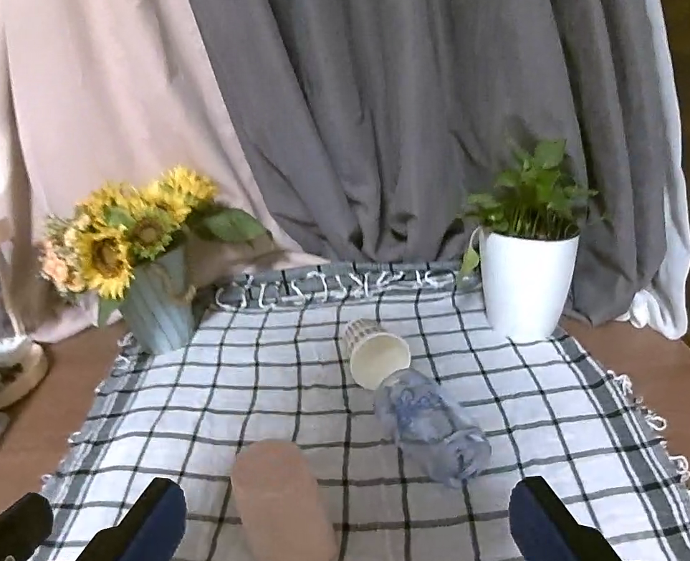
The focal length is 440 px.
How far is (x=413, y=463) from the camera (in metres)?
0.395

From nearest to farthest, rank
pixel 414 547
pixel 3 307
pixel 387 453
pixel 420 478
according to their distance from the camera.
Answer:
1. pixel 414 547
2. pixel 420 478
3. pixel 387 453
4. pixel 3 307

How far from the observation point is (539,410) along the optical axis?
442 mm

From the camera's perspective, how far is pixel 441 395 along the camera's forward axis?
39.3cm

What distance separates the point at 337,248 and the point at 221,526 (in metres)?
0.493

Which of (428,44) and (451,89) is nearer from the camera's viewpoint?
(428,44)

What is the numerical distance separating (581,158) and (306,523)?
1.924ft

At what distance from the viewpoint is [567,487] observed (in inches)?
13.30

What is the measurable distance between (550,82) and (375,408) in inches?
19.52

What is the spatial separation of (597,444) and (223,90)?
726mm

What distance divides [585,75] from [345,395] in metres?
0.533

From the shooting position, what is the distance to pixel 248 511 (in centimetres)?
26.8

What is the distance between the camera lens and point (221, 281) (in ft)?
2.471

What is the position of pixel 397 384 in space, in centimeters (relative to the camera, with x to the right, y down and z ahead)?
(5.1, 9.9, 41.3)

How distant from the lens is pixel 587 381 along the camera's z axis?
18.61 inches

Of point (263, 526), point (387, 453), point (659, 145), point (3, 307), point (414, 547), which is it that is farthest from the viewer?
point (3, 307)

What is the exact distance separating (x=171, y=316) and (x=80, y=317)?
1.008 ft

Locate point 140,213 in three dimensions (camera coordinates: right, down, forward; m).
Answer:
(-0.264, -0.096, 0.530)

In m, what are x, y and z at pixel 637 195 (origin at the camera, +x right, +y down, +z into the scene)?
(0.402, -0.136, 0.509)

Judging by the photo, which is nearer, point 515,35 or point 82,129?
point 515,35

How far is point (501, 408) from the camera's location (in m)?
0.454

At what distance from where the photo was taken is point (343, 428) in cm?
45.4

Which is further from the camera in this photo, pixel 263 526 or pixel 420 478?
pixel 420 478
